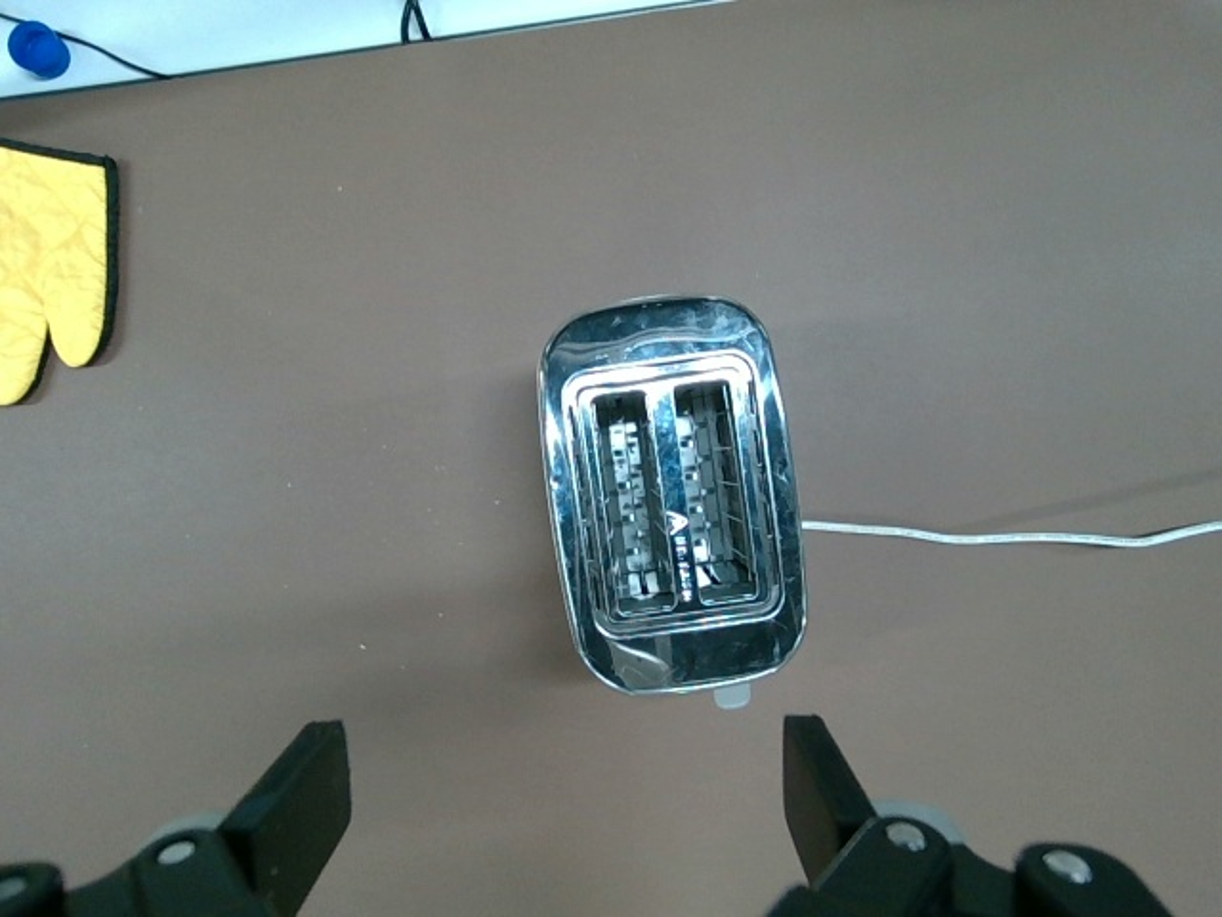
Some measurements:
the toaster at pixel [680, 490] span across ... 16 centimeters.
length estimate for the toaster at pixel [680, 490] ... 25 centimeters.
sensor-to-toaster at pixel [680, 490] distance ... 46 centimeters.
